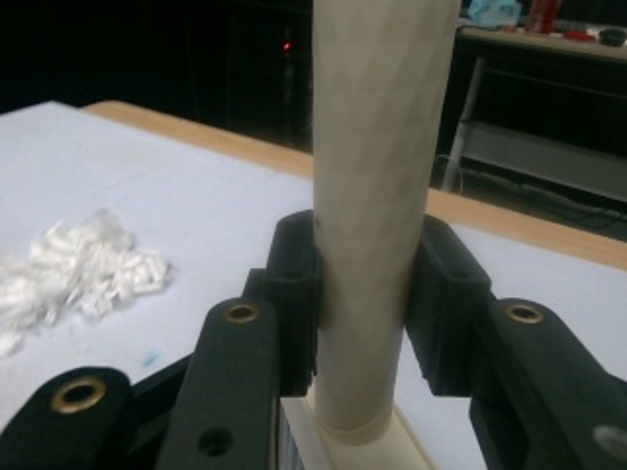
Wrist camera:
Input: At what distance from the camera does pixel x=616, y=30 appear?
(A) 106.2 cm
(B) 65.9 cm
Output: A
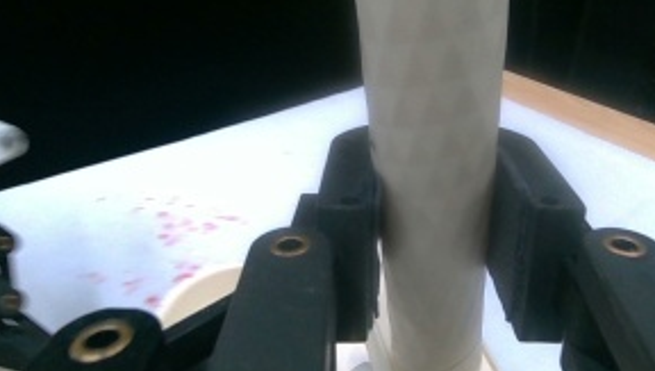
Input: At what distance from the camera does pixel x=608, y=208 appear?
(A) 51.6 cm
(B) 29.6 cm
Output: B
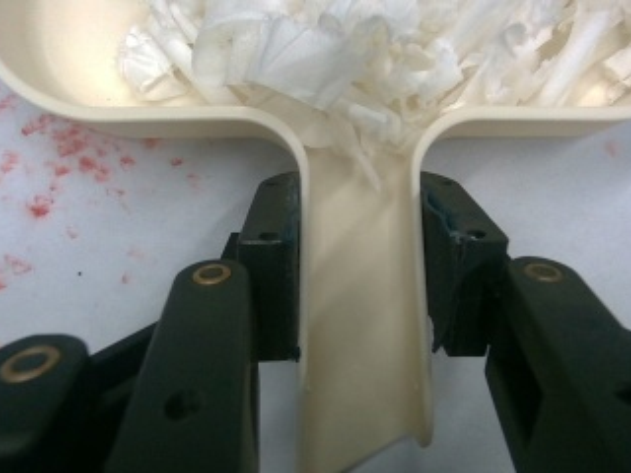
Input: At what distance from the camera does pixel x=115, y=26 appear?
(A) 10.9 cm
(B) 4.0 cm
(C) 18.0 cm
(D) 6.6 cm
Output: A
